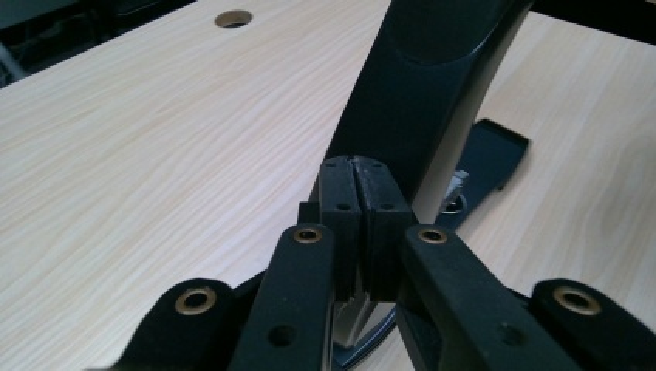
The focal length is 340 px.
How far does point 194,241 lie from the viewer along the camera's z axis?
0.240 meters

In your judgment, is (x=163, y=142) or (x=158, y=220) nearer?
(x=158, y=220)

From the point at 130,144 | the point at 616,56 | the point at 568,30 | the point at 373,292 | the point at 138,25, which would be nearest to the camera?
the point at 373,292

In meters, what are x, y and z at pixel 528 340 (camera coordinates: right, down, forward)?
(0.030, 0.023, 0.049)

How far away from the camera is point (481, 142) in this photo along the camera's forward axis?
0.895ft

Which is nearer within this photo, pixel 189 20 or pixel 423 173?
pixel 423 173

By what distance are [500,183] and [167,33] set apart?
41.8 centimetres

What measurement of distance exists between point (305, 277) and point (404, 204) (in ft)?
0.113

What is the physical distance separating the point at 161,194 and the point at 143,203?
1.5 cm

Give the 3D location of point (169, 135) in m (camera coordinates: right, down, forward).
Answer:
(-0.146, -0.046, 0.308)

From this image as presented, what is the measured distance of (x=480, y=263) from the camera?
6.7 cm

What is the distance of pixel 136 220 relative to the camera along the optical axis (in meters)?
0.252

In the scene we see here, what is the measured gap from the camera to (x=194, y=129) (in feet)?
1.023

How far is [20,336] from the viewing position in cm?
20.3

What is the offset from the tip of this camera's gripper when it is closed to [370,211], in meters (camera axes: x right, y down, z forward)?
(0.001, 0.004, -0.027)

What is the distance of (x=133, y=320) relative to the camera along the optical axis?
0.207m

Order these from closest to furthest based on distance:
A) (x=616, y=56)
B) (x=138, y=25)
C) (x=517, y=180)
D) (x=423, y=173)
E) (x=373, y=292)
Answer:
(x=373, y=292)
(x=423, y=173)
(x=517, y=180)
(x=616, y=56)
(x=138, y=25)

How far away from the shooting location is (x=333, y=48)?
0.388m

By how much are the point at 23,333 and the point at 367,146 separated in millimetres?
239

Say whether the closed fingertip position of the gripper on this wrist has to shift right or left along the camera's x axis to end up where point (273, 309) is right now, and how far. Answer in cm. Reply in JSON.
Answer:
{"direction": "left", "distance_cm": 1.9}

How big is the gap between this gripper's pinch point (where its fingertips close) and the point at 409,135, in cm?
2.6

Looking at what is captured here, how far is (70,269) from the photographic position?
0.228 meters

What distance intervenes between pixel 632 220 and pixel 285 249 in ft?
0.942

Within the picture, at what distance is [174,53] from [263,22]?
0.119m

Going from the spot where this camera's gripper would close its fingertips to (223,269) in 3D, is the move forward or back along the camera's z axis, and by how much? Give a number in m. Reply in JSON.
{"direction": "forward", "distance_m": 0.115}

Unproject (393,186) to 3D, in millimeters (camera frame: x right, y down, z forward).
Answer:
(19, 0, 95)

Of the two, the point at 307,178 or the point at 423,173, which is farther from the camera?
the point at 307,178
